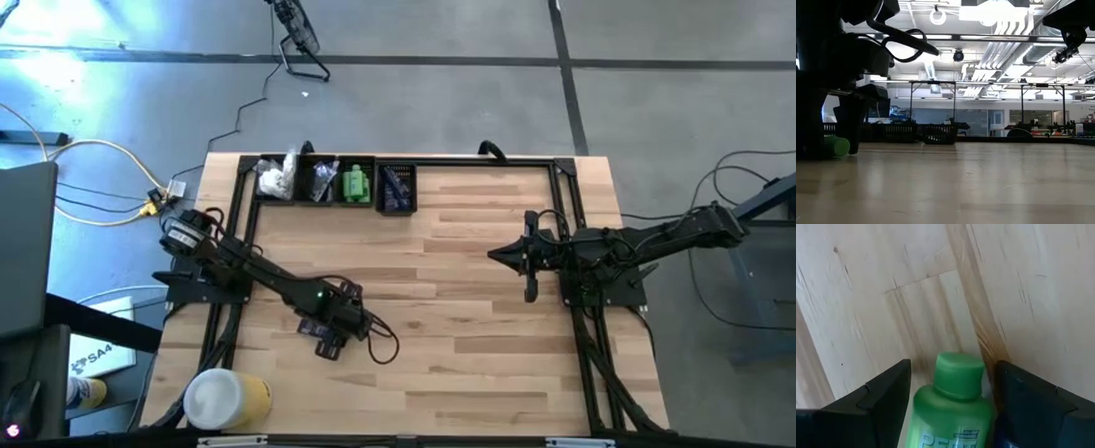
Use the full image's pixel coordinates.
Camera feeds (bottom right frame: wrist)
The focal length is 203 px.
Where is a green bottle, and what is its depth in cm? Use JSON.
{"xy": [954, 401], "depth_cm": 8.7}
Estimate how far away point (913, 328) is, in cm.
9.9
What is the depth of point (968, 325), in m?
0.098
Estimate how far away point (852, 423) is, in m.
0.047
